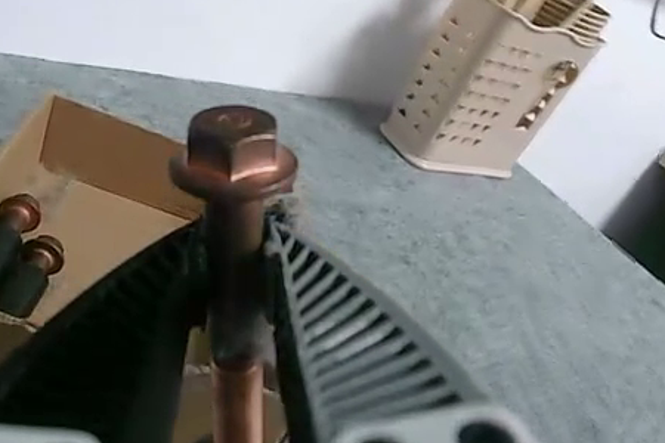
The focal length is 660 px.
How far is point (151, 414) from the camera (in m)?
0.090
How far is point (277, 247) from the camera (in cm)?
11.7
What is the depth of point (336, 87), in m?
0.694
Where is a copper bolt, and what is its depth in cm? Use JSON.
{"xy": [235, 166], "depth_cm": 11.2}
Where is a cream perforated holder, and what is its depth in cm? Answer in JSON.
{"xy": [501, 81], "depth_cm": 62.2}
